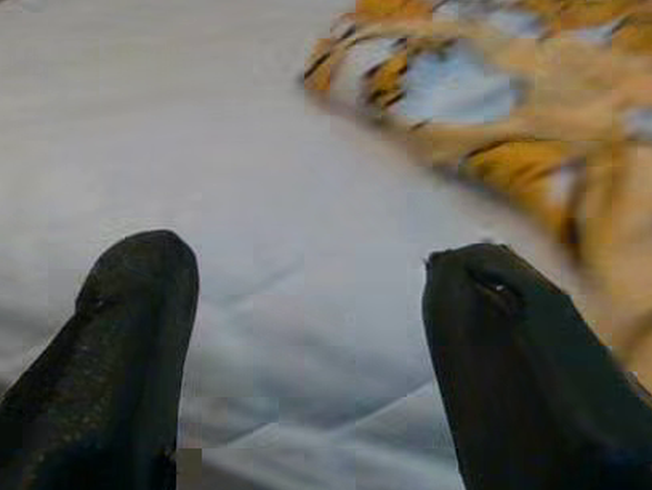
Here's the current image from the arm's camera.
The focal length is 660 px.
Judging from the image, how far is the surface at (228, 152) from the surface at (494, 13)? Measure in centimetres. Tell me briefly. As the crow flies, the surface at (228, 152) to the surface at (494, 13) is 46.9 cm.
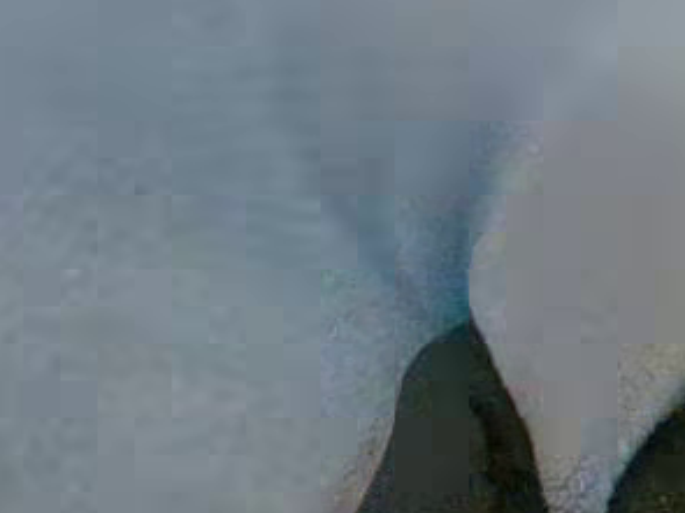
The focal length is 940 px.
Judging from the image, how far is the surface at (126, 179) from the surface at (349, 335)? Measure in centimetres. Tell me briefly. As the crow flies, the surface at (126, 179) to the surface at (349, 335) is 2.9 cm.
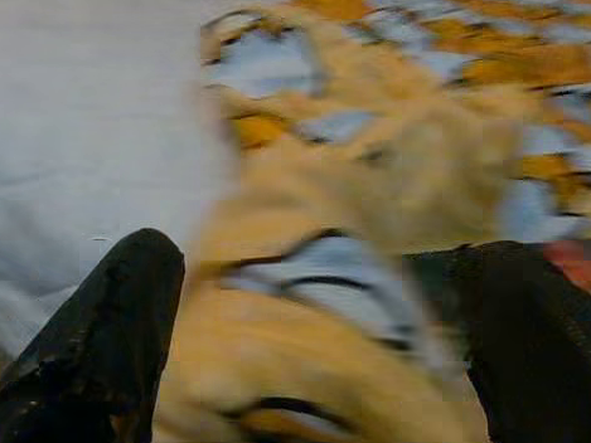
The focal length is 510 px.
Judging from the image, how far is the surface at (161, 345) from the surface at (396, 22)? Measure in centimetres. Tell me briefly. As the crow flies, the surface at (161, 345) to the surface at (396, 22) is 83.2 cm.
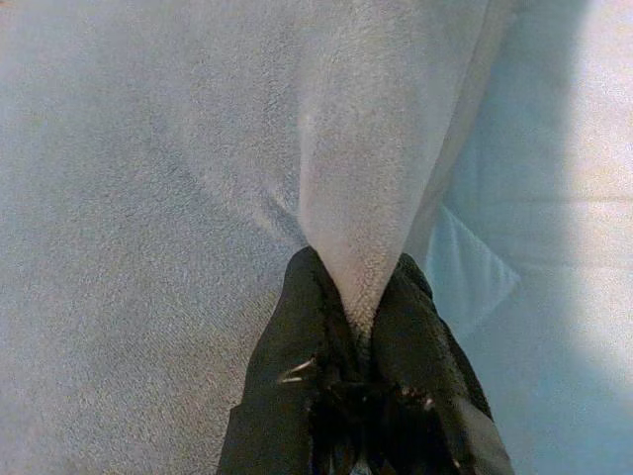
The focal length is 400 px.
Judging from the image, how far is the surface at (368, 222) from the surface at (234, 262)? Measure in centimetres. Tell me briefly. As the crow flies, the surface at (368, 222) to the surface at (234, 262) is 4.6 cm.
